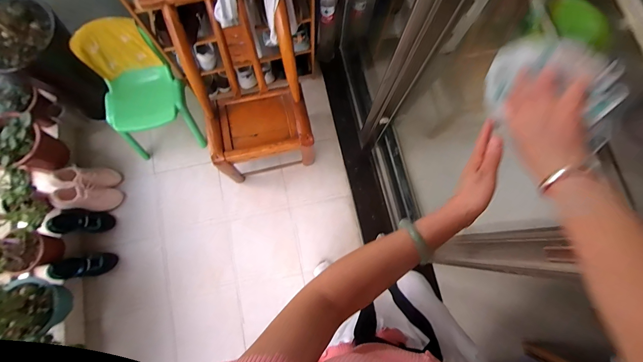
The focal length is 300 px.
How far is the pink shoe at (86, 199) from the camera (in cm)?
131.6
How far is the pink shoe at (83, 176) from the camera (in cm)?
133.2
